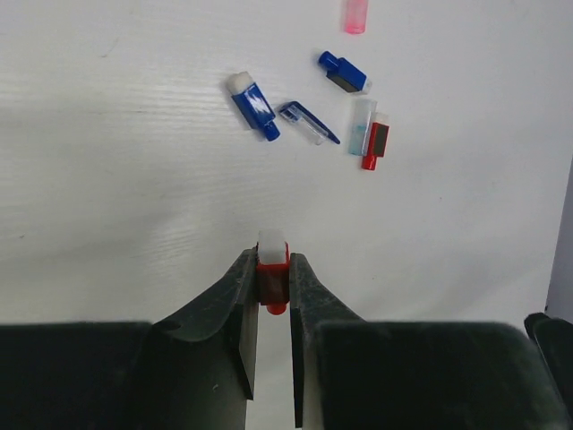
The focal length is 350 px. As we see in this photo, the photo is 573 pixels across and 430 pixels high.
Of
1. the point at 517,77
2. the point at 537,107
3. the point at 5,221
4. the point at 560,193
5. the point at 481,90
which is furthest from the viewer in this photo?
the point at 560,193

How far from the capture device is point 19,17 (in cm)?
14.1

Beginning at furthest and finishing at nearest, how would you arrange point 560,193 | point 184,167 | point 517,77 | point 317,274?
1. point 560,193
2. point 517,77
3. point 317,274
4. point 184,167

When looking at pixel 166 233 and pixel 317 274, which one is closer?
pixel 166 233

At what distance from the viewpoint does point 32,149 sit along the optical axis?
0.498 ft

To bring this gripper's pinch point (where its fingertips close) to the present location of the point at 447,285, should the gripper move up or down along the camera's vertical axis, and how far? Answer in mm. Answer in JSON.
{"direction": "down", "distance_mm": 51}

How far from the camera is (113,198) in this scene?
0.173 m

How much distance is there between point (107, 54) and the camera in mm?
160

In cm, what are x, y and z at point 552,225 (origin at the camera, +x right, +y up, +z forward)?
(36.6, -0.7, 48.0)

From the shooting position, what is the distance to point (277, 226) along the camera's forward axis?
23.0cm

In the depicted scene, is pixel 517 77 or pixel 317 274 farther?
pixel 517 77

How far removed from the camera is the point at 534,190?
426 mm

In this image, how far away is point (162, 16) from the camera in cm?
16.9

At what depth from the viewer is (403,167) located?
0.286 meters

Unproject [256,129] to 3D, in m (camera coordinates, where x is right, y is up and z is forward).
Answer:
(-0.019, 0.054, 0.208)

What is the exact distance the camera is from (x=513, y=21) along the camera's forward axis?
0.330 meters

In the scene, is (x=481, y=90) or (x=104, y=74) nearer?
(x=104, y=74)

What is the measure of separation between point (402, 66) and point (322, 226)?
0.444 feet

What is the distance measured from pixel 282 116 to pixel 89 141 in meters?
0.107

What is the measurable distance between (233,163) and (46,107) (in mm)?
92

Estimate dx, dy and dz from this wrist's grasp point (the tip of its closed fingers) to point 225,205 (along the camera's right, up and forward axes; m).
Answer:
(-0.032, 0.025, 0.058)

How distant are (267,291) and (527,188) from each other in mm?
415

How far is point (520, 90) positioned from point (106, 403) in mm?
446

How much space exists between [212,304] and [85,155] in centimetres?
11.8

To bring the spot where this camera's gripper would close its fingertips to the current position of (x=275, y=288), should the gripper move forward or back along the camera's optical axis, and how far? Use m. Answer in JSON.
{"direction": "back", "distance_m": 0.019}

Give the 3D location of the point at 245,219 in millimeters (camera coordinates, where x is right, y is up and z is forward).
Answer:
(-27, 0, 216)

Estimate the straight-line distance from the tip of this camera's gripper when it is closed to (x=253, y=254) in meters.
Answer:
0.016
